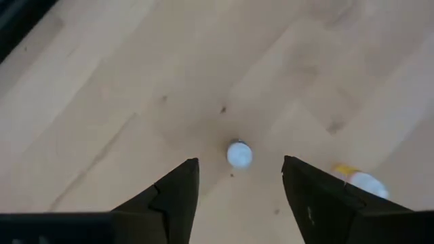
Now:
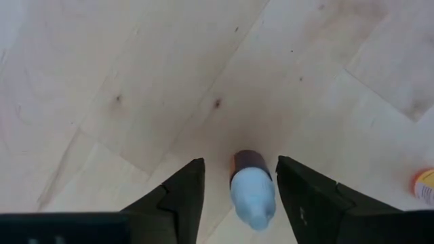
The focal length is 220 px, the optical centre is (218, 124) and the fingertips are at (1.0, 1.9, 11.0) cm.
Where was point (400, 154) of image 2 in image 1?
[325, 153]
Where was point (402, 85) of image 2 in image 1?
[326, 113]
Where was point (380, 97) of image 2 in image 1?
[314, 118]
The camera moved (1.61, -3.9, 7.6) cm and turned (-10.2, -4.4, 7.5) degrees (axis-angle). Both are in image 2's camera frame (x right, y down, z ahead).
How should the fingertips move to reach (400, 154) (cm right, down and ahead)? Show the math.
Match in image 1: (325, 153)
Lens distortion: small
With the camera's turn undone = (325, 153) rotated by (10.2, 4.4, -7.5) degrees = (347, 98)
Shift in y = 98 - 154 = -56 px
Pixels from centre = 98 - 124 = -26 px
Depth = (focal length * move down - pixels from centre * move ahead) / shift = (220 * (-3.9) - (-26) * 7.6) / (-56) = (-858 - (-197.6)) / (-56) = -660.4 / (-56) = 11.8 cm
Right of the camera = (x - centre x) * depth / focal length = (400 - 218) * 11.8 / 220 = 9.8 cm
Down from the camera = (y - centre y) * depth / focal length = (154 - 124) * 11.8 / 220 = 1.6 cm
Offset = (right, down, depth) - fingertips = (9.8, 1.6, 11.8) - (1.0, 1.9, 11.0) = (8.8, -0.3, 0.8) cm
Between the fingers? no
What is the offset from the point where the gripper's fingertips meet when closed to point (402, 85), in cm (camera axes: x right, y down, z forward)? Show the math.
Match in image 1: (326, 113)
Lens distortion: small
With the camera's turn undone = (326, 113) rotated by (10.2, 4.4, -7.5) degrees = (346, 55)
Shift in x = 346 - 402 = -56 px
Pixels from centre = 346 - 218 = 128 px
Depth = (focal length * move right - pixels from centre * move ahead) / shift = (220 * 1.61 - 128 * 7.6) / (-56) = (354.2 - 972.8) / (-56) = -618.6 / (-56) = 11.0 cm
Right of the camera = (x - centre x) * depth / focal length = (402 - 218) * 11.0 / 220 = 9.2 cm
Down from the camera = (y - centre y) * depth / focal length = (85 - 124) * 11.0 / 220 = -1.9 cm
Offset = (right, down, depth) - fingertips = (9.2, -1.9, 11.0) - (1.0, 1.9, 11.0) = (8.2, -3.8, 0.0) cm
Between the fingers? no
